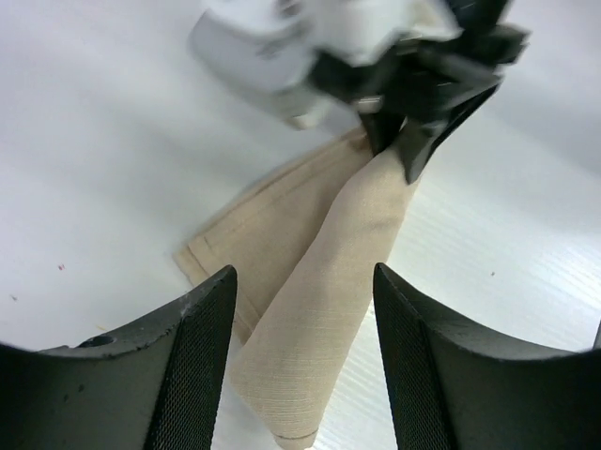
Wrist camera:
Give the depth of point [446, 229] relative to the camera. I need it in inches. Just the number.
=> 10.6
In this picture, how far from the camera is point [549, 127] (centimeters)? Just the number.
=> 30.5
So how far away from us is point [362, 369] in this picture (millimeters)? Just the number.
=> 237
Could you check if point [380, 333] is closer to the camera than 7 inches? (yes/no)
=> yes
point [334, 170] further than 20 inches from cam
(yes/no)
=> no
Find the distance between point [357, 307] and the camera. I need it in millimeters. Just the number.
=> 211
